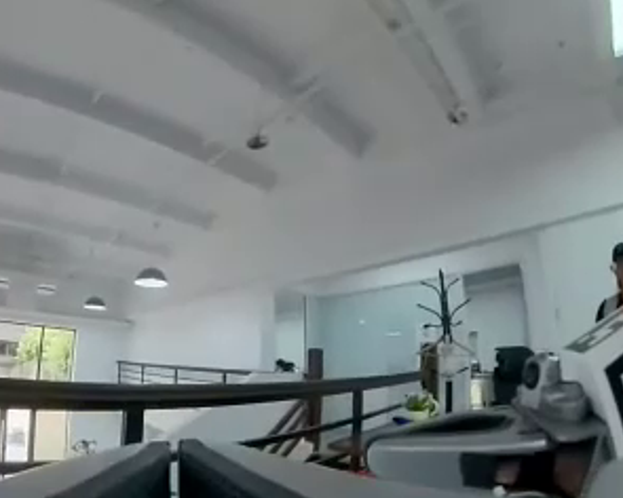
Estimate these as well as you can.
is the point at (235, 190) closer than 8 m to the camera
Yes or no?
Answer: Yes.
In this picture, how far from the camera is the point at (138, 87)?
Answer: Approximately 2.85 m.
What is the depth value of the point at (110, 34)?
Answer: Approximately 2.20 m.
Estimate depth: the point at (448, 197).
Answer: Approximately 3.66 m.
